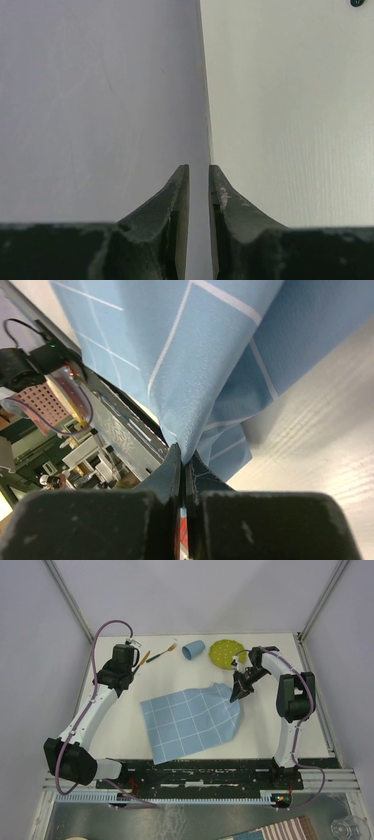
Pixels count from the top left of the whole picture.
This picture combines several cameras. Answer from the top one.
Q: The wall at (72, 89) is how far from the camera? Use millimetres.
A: about 385 mm
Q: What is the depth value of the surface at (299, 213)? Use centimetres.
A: about 37 cm
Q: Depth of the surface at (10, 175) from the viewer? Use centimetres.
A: about 34 cm
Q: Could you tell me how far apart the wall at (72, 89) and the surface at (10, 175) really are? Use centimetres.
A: about 13 cm
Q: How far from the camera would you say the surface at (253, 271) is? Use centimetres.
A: about 4 cm
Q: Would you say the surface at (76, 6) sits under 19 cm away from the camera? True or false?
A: false
